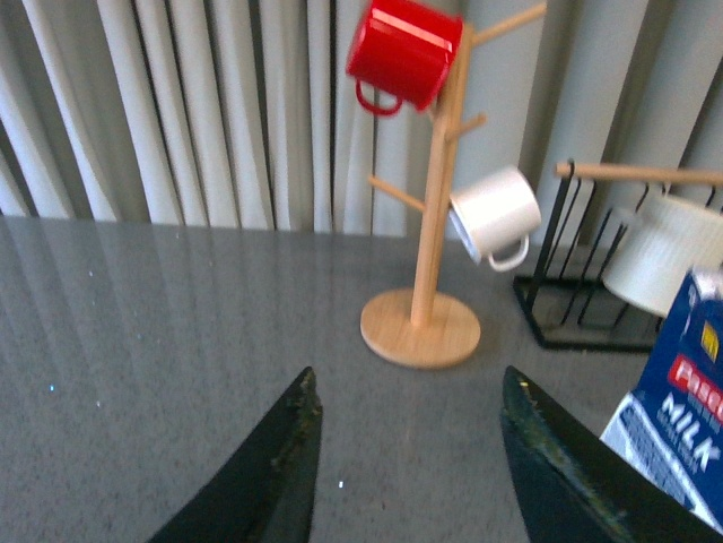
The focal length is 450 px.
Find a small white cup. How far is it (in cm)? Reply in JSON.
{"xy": [494, 216], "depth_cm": 39.1}
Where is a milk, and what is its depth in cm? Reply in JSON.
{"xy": [680, 424], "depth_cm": 21.9}
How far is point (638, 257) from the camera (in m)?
0.417
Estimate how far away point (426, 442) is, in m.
0.360
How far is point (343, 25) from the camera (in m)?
0.524
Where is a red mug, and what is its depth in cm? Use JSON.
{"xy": [406, 53], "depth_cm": 31.3}
